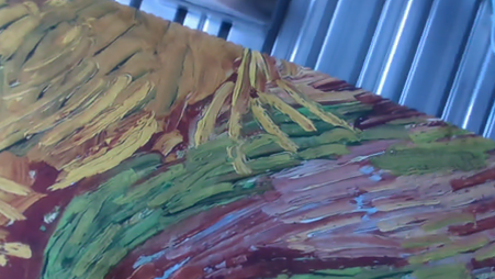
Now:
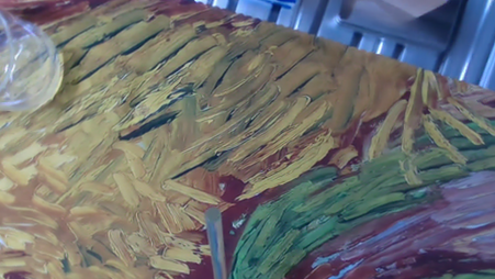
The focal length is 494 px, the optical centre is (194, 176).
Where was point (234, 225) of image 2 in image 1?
[45, 220]
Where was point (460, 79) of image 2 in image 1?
[290, 61]
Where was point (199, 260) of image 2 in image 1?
[3, 262]
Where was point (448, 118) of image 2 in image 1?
[277, 102]
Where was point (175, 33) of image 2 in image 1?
out of view
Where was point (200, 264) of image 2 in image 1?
[5, 266]
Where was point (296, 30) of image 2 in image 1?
[116, 2]
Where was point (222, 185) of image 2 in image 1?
[32, 172]
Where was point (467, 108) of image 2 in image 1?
[297, 91]
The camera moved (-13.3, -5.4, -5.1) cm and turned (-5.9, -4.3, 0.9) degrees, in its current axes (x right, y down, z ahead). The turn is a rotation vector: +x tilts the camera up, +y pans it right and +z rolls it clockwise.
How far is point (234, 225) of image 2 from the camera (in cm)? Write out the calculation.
Match in image 1: (45, 220)
Lens distortion: small
Without the rotation = (45, 220) rotated by (5.9, 4.3, -0.9) degrees = (85, 171)
Parallax in x = 85 - 234 = -149 px
Pixels from centre = 85 - 194 = -109 px
Depth = (focal length * move right - pixels from centre * move ahead) / parallax = (494 * (-13.3) - (-109) * (-5.1)) / (-149) = (-6570.2 - 555.9) / (-149) = -7126.1 / (-149) = 47.8 cm
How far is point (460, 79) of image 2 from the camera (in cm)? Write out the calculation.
Match in image 1: (290, 61)
Lens distortion: small
Without the rotation = (290, 61) rotated by (5.9, 4.3, -0.9) degrees = (330, 1)
Parallax in x = 330 - 460 = -130 px
Pixels from centre = 330 - 194 = 136 px
Depth = (focal length * move right - pixels from centre * move ahead) / parallax = (494 * (-13.3) - 136 * (-5.1)) / (-130) = (-6570.2 - (-693.6)) / (-130) = -5876.6 / (-130) = 45.2 cm
